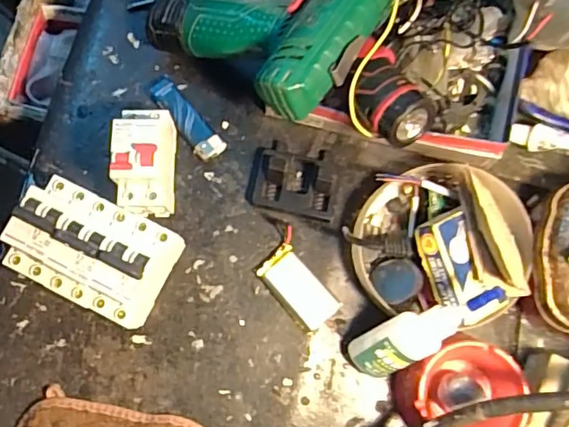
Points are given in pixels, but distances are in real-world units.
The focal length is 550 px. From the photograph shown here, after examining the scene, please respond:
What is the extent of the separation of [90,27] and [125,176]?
0.188 metres

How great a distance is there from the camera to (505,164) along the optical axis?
0.490 meters

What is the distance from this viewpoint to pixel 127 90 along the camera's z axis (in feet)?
1.571

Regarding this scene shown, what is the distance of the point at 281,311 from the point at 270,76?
0.188 meters

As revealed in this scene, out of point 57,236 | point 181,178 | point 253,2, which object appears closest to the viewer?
point 57,236

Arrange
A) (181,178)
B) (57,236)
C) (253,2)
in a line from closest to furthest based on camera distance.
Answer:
(57,236) < (253,2) < (181,178)

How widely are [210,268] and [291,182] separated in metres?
0.101

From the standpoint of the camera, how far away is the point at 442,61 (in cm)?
43.7

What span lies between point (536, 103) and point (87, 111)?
0.380 m

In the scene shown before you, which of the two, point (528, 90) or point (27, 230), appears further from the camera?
point (528, 90)

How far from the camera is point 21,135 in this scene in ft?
3.010

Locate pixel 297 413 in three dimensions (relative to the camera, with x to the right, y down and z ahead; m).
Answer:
(0.010, 0.157, 0.433)

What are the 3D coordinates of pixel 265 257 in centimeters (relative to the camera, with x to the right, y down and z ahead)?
(-1.6, 3.6, 45.5)

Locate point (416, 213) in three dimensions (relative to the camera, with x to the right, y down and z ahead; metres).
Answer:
(0.108, 0.000, 0.458)

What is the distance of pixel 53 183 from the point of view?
0.412 m

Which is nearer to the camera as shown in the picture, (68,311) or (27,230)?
(27,230)

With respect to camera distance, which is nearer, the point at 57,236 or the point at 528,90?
the point at 57,236

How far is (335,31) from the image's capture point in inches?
14.83

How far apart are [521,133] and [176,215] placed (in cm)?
30.1

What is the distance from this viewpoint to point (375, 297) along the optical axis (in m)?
0.428

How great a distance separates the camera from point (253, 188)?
461 millimetres

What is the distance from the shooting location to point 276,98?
37.5 centimetres

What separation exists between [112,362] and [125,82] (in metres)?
0.239
